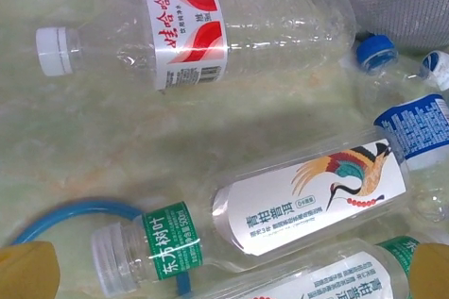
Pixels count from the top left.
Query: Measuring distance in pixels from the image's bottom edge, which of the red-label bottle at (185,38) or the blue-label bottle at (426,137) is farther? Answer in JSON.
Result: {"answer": "the red-label bottle"}
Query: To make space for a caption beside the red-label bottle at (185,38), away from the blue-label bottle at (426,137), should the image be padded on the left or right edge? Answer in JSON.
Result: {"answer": "left"}
